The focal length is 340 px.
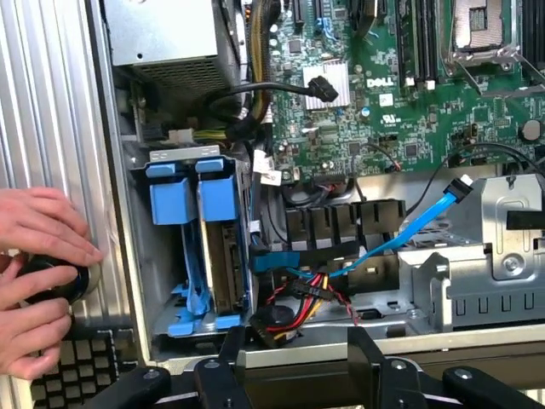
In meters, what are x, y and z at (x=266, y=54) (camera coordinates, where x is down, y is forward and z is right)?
(-0.121, 0.261, -0.004)

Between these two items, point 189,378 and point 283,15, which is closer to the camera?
point 189,378

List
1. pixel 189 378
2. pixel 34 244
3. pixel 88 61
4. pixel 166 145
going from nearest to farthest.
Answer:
pixel 189 378
pixel 166 145
pixel 34 244
pixel 88 61

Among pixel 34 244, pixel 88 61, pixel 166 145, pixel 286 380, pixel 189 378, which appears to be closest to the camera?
pixel 189 378

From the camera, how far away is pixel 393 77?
0.340 meters

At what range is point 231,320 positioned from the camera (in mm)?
218

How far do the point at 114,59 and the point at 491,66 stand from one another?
351 mm

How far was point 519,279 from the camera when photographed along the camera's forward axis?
10.93 inches

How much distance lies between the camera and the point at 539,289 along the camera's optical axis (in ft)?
0.910

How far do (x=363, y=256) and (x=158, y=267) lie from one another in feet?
0.506

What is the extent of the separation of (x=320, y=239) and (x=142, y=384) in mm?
202

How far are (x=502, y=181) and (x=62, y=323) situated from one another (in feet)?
1.319

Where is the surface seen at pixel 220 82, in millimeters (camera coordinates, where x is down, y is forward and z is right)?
(-94, 248, -38)

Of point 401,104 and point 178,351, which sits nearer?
point 178,351

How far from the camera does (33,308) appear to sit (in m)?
0.296

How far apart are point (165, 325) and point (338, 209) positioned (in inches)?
6.28

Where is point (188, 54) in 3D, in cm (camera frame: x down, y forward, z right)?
(-9.1, 19.7, -4.9)

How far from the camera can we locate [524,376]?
0.212 metres

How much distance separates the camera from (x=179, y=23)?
195mm

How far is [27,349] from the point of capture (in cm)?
28.3

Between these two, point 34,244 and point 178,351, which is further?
point 34,244

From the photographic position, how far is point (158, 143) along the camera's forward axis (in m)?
0.250

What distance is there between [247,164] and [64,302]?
226mm
